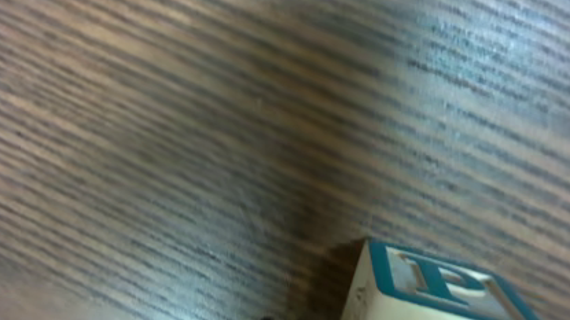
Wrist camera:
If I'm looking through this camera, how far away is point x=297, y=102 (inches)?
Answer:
I'd estimate 3.8 in.
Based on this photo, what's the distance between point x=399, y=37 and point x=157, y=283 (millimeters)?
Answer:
79 mm
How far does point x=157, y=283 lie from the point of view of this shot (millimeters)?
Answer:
It's roughly 107 mm from the lens.
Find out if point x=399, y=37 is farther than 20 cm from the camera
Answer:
no
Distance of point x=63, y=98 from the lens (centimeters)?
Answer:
Close to 10.4 cm.
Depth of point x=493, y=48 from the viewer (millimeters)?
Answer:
It's 91 mm away.
